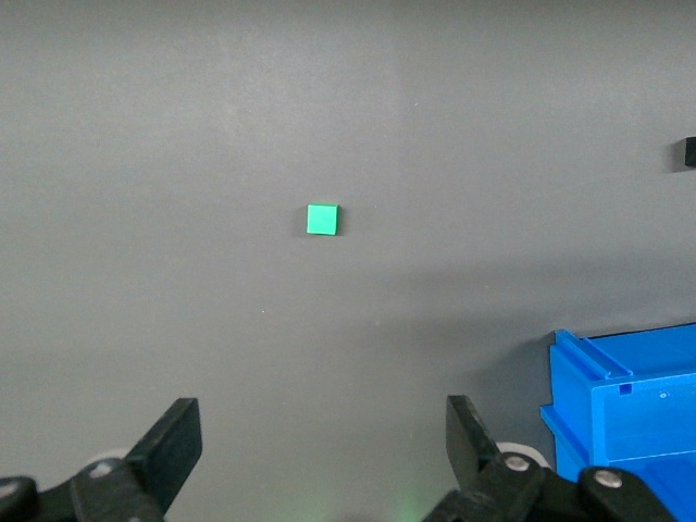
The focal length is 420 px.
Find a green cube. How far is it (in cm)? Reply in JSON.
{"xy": [322, 214], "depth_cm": 52.7}
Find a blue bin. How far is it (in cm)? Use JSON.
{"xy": [622, 412], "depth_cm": 60.9}
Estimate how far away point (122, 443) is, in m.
0.642
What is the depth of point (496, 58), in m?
0.507
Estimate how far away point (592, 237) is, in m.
0.555
